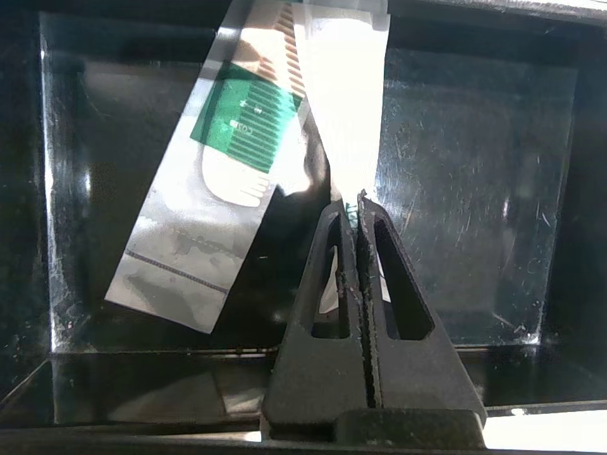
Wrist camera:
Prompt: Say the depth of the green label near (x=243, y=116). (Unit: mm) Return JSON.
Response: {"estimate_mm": 139}

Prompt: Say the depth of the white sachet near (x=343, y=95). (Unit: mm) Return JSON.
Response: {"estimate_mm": 138}

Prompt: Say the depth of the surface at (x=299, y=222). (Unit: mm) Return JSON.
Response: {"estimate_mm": 153}

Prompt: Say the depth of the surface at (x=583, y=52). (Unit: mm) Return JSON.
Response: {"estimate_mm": 147}

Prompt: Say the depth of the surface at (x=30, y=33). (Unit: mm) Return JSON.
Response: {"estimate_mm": 128}

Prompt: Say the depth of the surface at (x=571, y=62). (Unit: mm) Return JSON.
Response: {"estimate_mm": 155}

